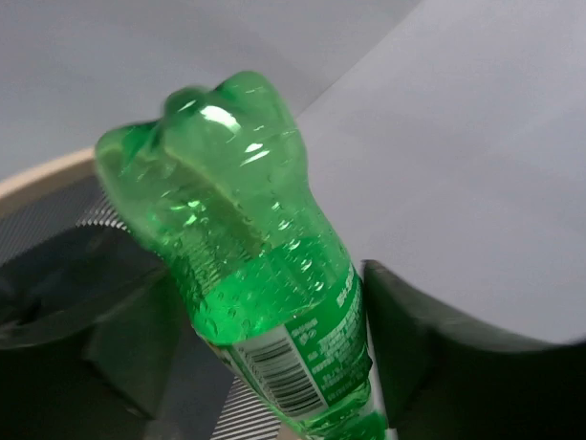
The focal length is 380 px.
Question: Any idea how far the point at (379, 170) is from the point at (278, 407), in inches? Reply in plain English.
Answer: It comes to 20.7 inches.

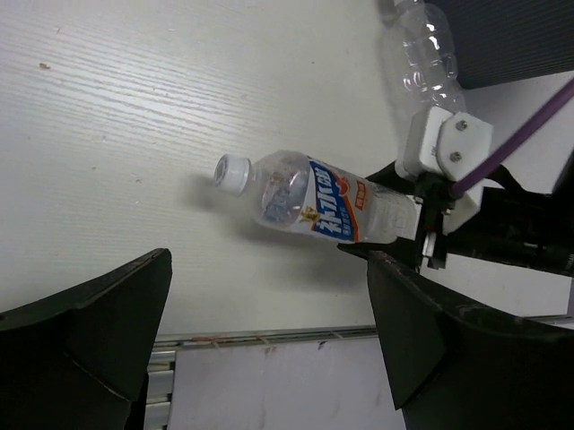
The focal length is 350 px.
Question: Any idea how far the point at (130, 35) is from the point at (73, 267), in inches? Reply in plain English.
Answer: It comes to 7.5 inches.

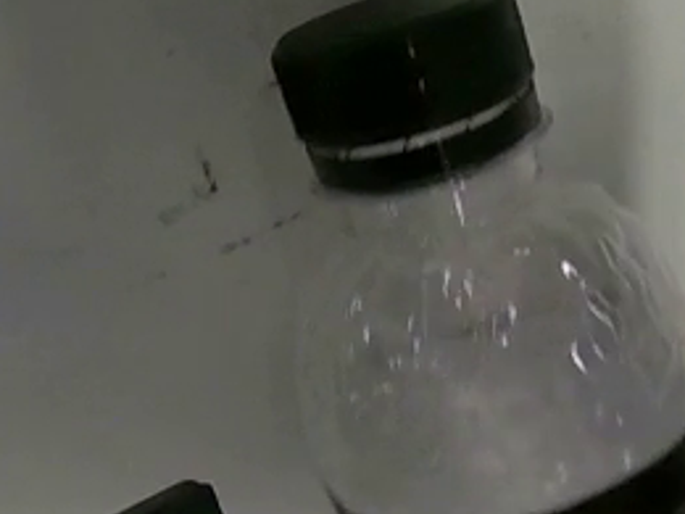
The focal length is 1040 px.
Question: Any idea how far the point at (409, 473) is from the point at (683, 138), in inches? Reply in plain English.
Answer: It comes to 2.6 inches.

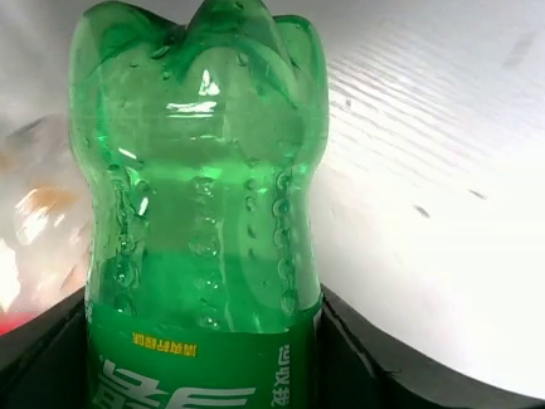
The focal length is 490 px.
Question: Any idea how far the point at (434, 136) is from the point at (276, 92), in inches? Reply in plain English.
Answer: It comes to 4.7 inches.

